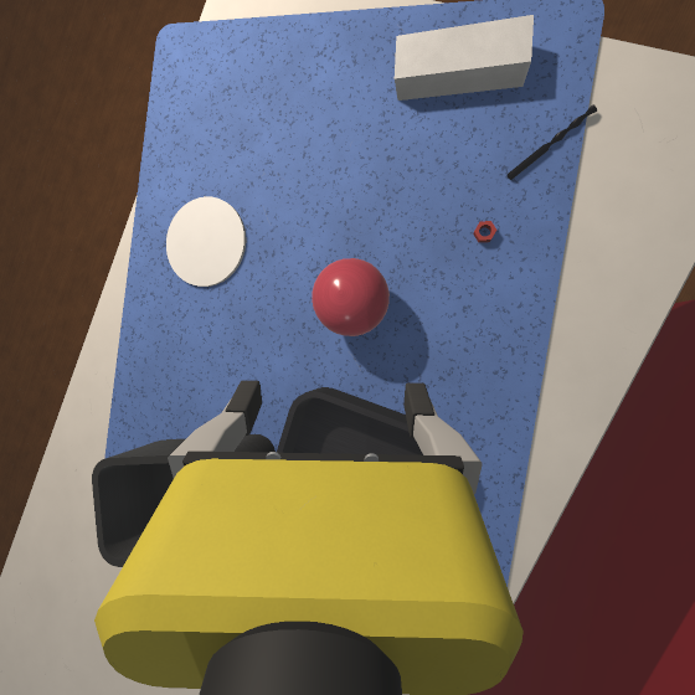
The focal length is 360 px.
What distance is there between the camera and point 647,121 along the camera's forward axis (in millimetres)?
290

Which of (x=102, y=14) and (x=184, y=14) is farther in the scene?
(x=102, y=14)

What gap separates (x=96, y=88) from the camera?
4.164 feet

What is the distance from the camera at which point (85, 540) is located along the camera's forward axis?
42.9 centimetres

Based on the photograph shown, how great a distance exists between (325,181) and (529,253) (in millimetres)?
200

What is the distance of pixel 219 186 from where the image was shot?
0.38m

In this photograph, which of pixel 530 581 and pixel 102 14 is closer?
pixel 530 581

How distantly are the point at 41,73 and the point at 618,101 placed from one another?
6.173 feet

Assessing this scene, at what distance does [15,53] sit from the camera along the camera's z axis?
4.464 feet

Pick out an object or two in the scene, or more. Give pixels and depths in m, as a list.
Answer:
- ball (350, 297): 0.280 m
- coaster (206, 241): 0.381 m
- block (463, 58): 0.295 m
- nut (489, 227): 0.312 m

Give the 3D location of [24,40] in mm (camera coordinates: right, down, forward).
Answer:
(-1209, -1149, 1350)

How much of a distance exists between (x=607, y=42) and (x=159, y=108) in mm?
435

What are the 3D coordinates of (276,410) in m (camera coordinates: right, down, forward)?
(-0.072, 0.064, 0.366)

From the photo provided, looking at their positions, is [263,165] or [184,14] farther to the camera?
[184,14]

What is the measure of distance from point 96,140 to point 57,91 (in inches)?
10.56

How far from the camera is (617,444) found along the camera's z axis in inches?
30.35

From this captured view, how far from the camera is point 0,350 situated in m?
1.38

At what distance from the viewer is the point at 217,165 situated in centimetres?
38.2
